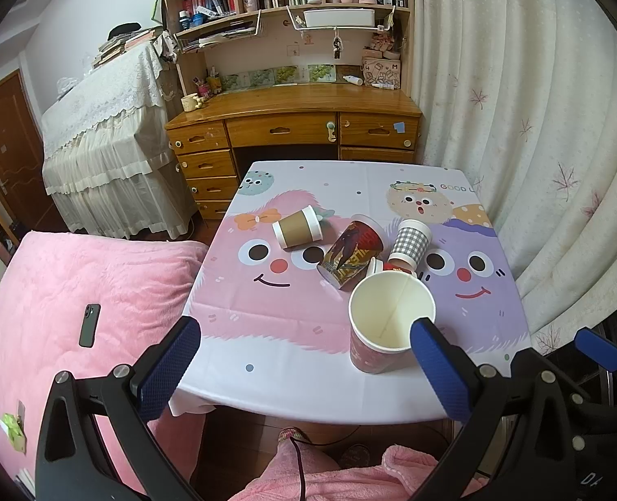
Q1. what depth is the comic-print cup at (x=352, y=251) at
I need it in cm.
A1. 45.2 centimeters.

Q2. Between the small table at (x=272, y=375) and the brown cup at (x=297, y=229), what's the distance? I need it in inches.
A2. 11.7 inches.

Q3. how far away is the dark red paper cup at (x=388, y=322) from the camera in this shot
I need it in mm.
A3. 309 millimeters.

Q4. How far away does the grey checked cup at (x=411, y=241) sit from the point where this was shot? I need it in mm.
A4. 468 millimeters.

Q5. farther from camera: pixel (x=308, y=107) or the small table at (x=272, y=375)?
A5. Pixel (x=308, y=107).

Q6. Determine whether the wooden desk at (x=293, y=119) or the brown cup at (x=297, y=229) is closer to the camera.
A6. The brown cup.

